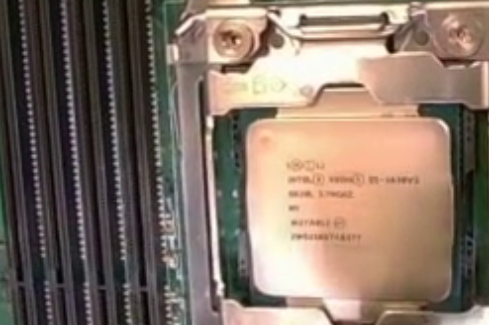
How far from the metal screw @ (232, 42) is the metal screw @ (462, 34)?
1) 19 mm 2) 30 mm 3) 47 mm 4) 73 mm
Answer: 3) 47 mm
